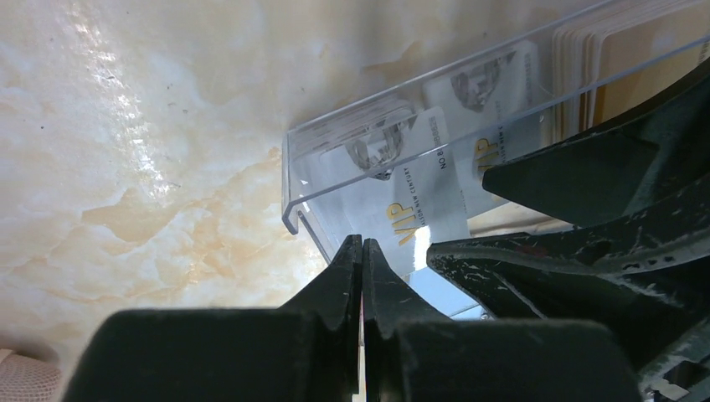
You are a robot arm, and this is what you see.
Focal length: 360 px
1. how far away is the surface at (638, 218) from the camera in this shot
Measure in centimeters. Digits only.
8.5
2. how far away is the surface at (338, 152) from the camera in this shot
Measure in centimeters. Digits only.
14.7
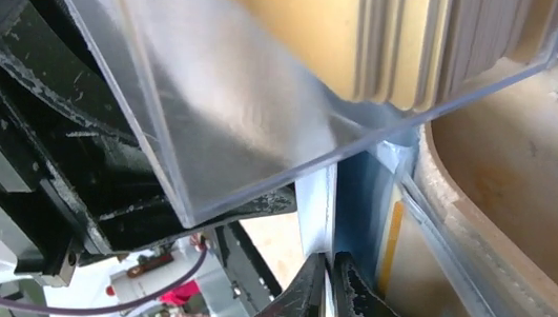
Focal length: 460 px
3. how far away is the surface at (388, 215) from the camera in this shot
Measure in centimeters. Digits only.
12.4
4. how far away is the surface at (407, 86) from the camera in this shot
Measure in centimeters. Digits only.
6.0
